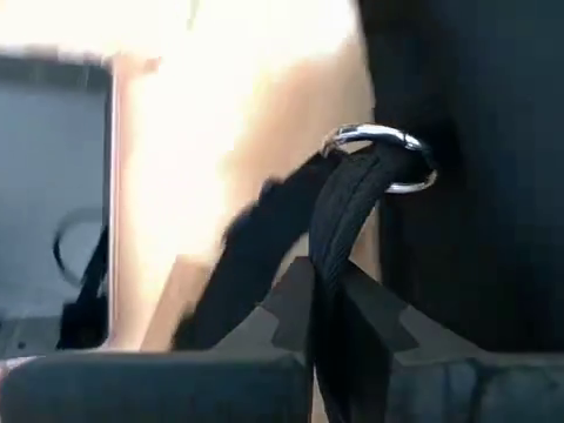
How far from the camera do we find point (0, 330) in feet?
0.569

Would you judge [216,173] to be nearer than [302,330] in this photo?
No

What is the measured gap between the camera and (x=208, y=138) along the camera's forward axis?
220mm

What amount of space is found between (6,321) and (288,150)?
0.168 meters

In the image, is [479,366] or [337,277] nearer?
[479,366]

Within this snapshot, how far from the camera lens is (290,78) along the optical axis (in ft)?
0.795

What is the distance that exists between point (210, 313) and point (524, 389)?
0.179m

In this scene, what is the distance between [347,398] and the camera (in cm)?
8.2

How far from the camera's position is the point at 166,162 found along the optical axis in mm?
210

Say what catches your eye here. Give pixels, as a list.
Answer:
- black strap (336, 223)
- metal ring (387, 135)

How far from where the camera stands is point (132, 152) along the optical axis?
8.10 inches

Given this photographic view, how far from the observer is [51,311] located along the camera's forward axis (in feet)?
0.593

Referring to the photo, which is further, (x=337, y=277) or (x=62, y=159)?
(x=62, y=159)

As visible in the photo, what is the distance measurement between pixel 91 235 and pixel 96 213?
0.038ft

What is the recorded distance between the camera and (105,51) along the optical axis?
8.23 inches

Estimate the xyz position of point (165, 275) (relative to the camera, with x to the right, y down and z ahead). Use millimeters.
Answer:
(-61, 34, 200)

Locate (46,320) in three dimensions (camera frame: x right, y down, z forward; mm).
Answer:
(-111, 51, 180)

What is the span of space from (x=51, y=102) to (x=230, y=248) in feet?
0.395
